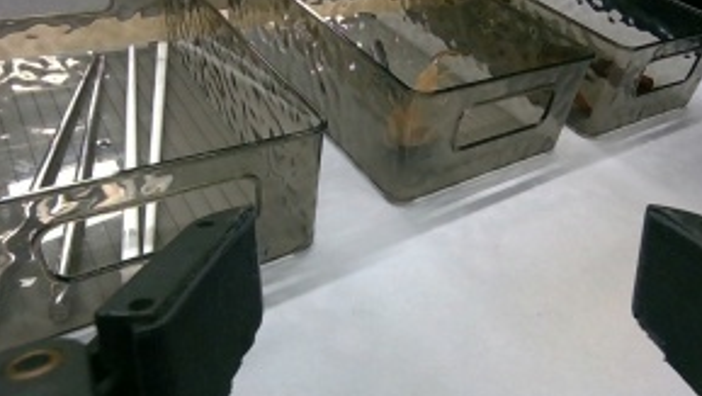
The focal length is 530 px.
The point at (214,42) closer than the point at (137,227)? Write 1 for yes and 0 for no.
0
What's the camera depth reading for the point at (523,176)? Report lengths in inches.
13.8 inches
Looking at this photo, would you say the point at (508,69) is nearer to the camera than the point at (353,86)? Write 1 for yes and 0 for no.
0
